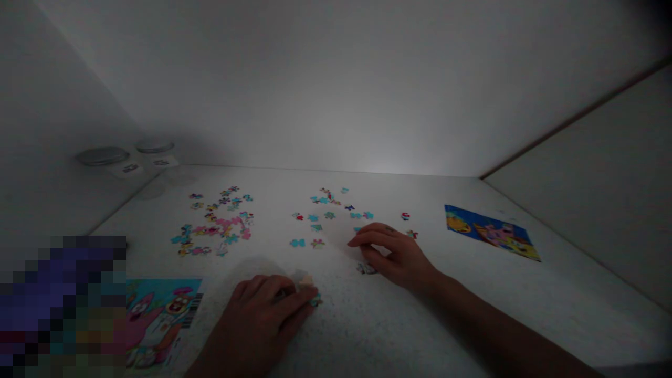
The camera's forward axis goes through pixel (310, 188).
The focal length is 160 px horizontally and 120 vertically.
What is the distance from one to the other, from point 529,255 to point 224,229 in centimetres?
57.5

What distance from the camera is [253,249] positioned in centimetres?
26.7

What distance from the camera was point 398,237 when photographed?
0.217 m

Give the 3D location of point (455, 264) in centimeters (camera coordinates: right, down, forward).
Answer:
(26.1, 18.2, 29.4)

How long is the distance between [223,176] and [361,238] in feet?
1.176

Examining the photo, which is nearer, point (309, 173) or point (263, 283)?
point (263, 283)

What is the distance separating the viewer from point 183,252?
254 millimetres

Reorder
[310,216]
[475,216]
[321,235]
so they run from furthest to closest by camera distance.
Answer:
[475,216] → [310,216] → [321,235]

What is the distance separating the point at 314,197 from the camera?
0.375 m

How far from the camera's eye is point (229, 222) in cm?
30.4

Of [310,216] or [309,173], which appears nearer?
[310,216]

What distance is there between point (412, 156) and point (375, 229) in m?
0.349

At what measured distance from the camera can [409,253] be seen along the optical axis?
0.672 ft

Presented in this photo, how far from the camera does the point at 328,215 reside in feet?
1.114

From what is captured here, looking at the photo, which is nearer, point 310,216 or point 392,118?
point 310,216

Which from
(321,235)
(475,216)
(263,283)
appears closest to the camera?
(263,283)

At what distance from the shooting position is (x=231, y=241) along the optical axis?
27.6 centimetres

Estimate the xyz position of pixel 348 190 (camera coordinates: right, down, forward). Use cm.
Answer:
(9.5, 0.6, 40.7)

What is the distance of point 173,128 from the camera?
30.2cm

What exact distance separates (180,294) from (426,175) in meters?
0.609

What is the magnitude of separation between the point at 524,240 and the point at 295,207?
0.480 meters

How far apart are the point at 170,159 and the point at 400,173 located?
1.748 feet

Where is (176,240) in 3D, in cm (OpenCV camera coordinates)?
(-21.8, 11.2, 26.6)
